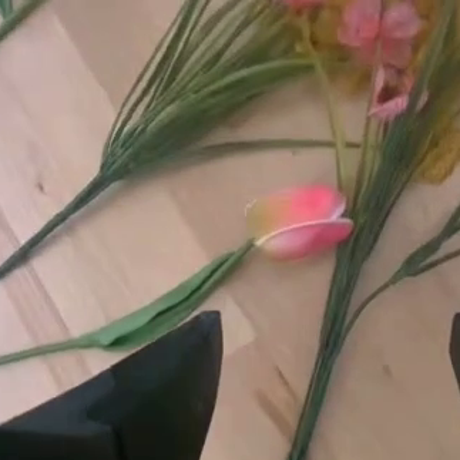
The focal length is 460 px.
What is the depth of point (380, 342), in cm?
22.1
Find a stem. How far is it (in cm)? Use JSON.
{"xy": [12, 22], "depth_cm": 26.9}
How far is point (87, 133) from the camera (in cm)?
25.8
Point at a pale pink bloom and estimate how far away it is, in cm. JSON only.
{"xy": [379, 29], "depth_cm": 19.4}
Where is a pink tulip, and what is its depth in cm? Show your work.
Location: (299, 225)
Endpoints: (253, 236), (345, 207)
Span in pixels = √((345 − 253)² + (236 − 207)²) = 96 px
Actual span ≈ 4.3 cm
Distance = focal length × actual span / span in pixels = 460 × 4.3 / 96 = 20.6 cm
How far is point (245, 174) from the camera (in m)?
0.237
